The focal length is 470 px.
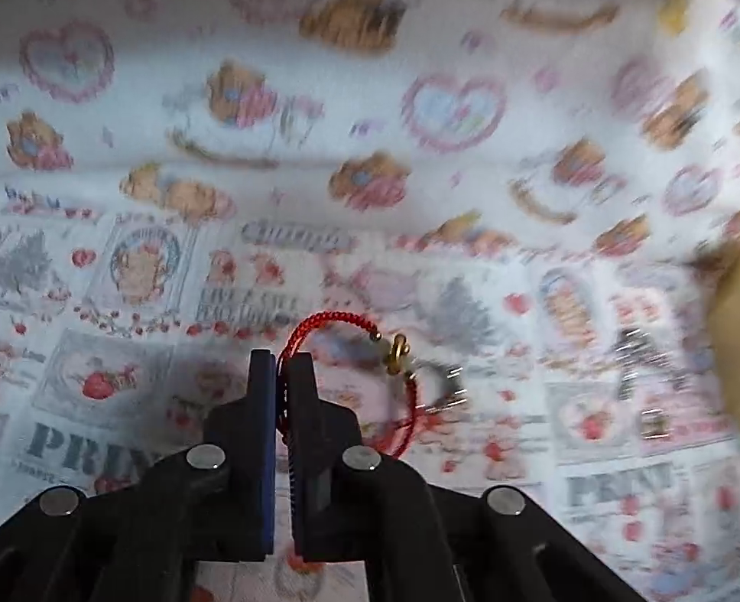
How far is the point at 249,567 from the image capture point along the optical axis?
4.34 inches

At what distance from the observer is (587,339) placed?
0.596 feet

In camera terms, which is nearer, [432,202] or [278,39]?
[278,39]

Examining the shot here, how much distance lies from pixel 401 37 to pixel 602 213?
122 millimetres

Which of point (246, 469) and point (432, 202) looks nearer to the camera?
point (246, 469)

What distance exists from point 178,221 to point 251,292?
4.7cm

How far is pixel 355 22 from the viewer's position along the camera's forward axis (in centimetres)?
11.7

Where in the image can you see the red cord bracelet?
(372,384)

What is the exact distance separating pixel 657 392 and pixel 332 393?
139 mm

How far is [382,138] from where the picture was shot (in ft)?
0.505

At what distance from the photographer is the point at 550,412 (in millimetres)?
160

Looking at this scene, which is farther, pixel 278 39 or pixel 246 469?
pixel 278 39

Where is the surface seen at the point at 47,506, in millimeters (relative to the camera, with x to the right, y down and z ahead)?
(-48, 35, 57)

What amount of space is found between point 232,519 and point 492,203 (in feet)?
0.512

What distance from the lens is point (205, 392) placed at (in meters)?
0.137

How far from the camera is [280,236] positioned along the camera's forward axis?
7.02 inches

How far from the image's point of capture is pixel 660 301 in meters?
0.202

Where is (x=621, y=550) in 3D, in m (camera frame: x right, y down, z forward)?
(0.093, 0.089, 0.132)
